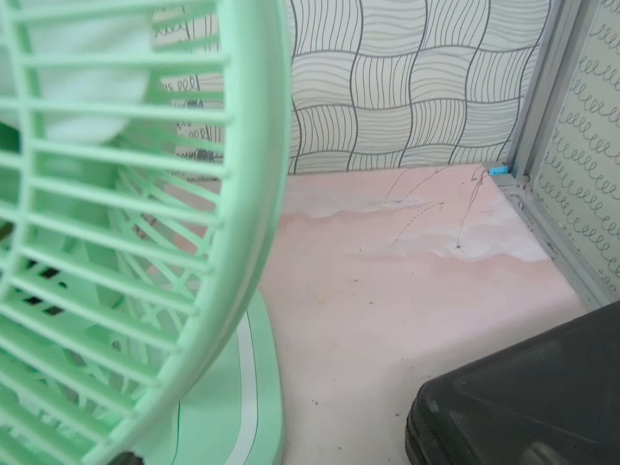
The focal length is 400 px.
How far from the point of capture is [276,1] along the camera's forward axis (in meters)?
0.08

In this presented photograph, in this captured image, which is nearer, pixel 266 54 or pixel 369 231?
pixel 266 54

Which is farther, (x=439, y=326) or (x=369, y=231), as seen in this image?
(x=369, y=231)

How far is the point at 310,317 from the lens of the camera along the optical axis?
32.7cm

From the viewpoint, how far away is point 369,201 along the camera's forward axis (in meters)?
0.44

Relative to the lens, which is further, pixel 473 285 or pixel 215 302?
pixel 473 285

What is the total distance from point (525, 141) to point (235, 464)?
47.5 centimetres

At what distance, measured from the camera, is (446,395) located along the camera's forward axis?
0.20 meters

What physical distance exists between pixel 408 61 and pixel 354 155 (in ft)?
0.39

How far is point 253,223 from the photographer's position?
8.4 centimetres

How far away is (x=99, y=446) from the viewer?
9.7 centimetres

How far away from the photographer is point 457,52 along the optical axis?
447mm

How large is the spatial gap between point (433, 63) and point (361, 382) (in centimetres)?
34.1

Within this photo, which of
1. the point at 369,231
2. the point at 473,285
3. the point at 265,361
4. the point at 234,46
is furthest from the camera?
the point at 369,231

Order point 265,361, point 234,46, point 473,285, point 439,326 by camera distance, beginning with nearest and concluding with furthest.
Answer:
1. point 234,46
2. point 265,361
3. point 439,326
4. point 473,285

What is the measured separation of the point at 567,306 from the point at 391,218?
0.574 feet

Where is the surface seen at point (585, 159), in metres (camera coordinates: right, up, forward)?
(0.303, 0.074, 0.428)

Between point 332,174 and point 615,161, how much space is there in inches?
11.59

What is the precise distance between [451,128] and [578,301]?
9.84 inches

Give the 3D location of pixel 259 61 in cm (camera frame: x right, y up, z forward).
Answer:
(-0.9, 2.9, 7.5)

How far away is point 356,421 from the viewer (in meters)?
0.26

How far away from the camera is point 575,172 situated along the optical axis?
44.5 cm

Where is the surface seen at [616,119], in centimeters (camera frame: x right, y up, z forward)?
(30.2, 10.3, 38.4)
